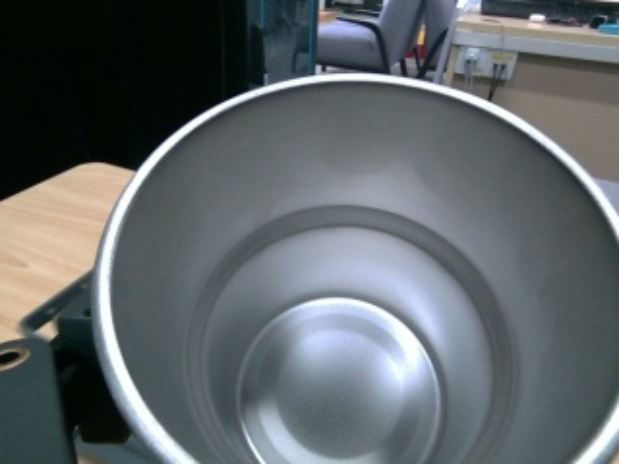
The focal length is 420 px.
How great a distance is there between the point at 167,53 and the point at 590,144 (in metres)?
1.418

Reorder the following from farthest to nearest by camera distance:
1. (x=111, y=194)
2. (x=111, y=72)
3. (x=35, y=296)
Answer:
(x=111, y=72) → (x=111, y=194) → (x=35, y=296)

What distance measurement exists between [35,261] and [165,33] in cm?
105.2

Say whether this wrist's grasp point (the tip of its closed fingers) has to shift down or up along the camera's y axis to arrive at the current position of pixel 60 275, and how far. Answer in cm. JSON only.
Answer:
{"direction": "down", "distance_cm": 3.2}

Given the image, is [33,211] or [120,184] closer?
[33,211]

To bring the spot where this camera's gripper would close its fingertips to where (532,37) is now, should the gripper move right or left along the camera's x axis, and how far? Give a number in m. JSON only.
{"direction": "right", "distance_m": 0.705}

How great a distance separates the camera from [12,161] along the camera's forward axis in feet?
3.530

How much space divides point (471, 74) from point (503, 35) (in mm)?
151

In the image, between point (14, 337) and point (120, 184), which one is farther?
point (120, 184)

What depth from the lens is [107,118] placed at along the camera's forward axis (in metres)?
1.216

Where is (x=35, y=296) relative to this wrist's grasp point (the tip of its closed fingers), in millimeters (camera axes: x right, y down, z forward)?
(-236, 48, 234)

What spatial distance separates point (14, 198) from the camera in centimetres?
47.0

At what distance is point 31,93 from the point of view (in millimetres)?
1056

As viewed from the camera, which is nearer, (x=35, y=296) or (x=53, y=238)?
(x=35, y=296)

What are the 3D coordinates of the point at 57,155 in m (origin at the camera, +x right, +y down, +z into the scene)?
(-0.707, -0.214, 1.167)

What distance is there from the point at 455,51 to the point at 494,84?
176mm

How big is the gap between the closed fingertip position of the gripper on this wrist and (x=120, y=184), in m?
0.465

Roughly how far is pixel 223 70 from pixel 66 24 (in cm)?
46.2

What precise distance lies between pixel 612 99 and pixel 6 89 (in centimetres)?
174.1

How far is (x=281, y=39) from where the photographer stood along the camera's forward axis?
58.53 inches

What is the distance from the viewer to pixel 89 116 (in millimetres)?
1189

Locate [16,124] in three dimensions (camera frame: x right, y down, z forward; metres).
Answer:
(-0.744, -0.273, 1.055)

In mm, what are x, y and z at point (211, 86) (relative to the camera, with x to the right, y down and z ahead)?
(-322, -482, 1382)

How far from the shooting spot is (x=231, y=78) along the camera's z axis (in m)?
1.404

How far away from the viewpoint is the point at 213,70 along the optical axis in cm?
136.2

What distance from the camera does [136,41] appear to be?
3.839 feet

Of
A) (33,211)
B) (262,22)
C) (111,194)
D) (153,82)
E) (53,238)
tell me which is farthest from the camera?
(262,22)
